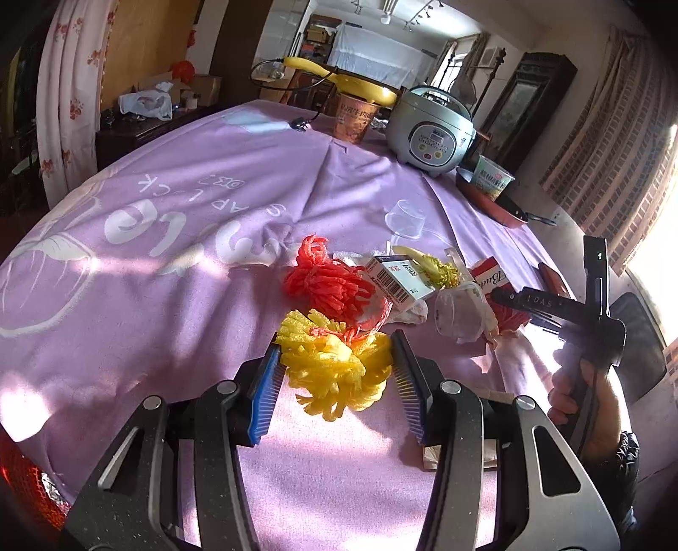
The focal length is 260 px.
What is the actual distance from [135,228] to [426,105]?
1.960 feet

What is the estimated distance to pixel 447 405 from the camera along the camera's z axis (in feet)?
0.23

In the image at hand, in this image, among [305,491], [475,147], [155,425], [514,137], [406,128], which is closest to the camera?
[155,425]

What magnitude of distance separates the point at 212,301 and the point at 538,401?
33.7cm

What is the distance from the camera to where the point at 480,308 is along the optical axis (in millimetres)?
201

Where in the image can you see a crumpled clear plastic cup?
(460, 310)

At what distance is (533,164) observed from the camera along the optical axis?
129.9 cm

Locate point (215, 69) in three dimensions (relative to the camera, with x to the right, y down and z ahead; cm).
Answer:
(-109.8, -177.9, 158.5)

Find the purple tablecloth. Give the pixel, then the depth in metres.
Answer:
[191,237], 0.209 metres

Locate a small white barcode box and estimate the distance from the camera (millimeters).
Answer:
(396, 282), 180 millimeters

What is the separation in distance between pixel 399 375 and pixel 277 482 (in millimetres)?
88

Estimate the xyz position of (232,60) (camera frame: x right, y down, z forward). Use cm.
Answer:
(-92.7, -181.0, 155.4)

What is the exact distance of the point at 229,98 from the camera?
1.79m

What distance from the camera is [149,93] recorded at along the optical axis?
1.05m

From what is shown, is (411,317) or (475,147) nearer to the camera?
(411,317)

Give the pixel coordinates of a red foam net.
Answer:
(331,284)

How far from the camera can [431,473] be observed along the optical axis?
0.400 feet

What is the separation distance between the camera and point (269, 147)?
1.339 feet

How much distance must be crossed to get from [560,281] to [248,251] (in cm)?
59.0

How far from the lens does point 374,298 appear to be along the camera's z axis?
189 mm

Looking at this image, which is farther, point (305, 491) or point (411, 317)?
point (411, 317)

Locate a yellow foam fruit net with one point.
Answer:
[335, 365]
